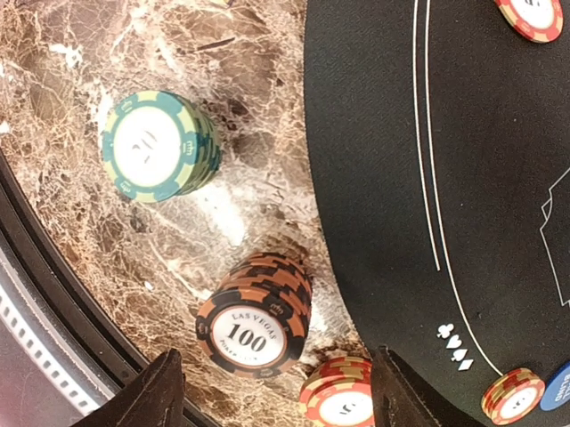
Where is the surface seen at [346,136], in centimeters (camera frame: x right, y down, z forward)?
(2.7, -3.0, 11.5)

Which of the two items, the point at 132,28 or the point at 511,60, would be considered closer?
the point at 511,60

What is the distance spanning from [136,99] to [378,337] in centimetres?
14.4

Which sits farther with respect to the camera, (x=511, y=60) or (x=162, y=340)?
(x=162, y=340)

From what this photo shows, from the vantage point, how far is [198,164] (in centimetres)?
10.0

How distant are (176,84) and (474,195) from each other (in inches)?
5.41

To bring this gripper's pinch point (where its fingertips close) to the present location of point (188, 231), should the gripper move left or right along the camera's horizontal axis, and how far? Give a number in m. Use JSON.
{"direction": "left", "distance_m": 0.041}

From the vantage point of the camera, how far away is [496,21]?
3.63 inches

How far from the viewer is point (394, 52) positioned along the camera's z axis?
0.341 ft

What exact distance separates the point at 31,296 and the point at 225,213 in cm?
16.6

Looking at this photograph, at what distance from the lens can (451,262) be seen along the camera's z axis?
0.395 feet

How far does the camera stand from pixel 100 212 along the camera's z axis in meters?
0.139

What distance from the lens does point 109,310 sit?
154 millimetres

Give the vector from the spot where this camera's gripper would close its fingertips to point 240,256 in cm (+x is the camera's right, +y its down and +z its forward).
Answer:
(-1.7, -3.3, 4.1)

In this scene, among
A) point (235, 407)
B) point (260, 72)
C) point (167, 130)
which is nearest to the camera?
point (167, 130)

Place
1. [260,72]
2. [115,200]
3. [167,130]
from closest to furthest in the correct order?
1. [167,130]
2. [260,72]
3. [115,200]

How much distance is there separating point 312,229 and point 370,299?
4.2 centimetres

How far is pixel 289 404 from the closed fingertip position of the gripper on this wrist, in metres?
0.084

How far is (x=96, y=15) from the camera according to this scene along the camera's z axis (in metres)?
0.115

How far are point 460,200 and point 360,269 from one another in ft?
0.175

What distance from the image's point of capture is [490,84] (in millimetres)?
100

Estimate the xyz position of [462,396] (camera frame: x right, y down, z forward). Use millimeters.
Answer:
(112, 110, 137)

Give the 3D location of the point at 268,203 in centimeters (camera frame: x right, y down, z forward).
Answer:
(-0.3, -0.4, 12.7)

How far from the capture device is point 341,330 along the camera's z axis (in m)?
0.137

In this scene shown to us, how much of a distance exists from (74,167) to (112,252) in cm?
5.0

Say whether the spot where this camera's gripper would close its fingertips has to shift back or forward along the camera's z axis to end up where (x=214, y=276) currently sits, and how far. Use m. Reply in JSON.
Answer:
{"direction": "forward", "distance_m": 0.045}

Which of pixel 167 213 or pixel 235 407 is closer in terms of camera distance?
pixel 167 213
